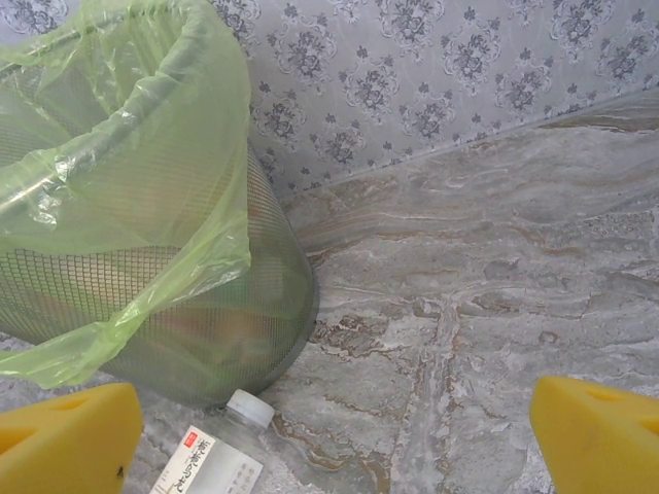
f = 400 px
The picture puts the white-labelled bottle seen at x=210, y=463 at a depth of 317 mm.
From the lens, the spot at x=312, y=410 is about 361 mm away.
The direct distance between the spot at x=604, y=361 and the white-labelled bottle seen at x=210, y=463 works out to 320 mm.
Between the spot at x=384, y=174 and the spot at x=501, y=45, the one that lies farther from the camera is the spot at x=384, y=174.
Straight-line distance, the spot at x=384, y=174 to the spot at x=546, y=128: 200 mm.
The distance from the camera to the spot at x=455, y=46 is 438 mm.
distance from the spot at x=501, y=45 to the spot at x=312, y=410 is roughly 431 mm
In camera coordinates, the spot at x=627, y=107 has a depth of 459 mm.
